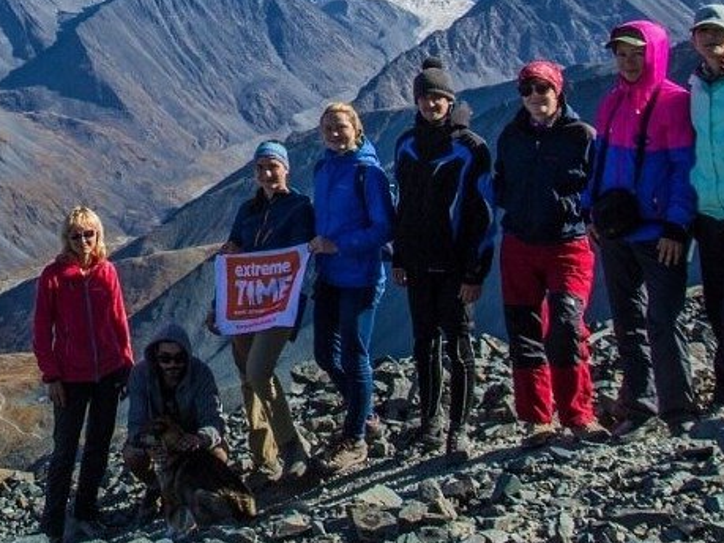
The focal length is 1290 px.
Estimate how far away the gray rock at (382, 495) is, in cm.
797.7
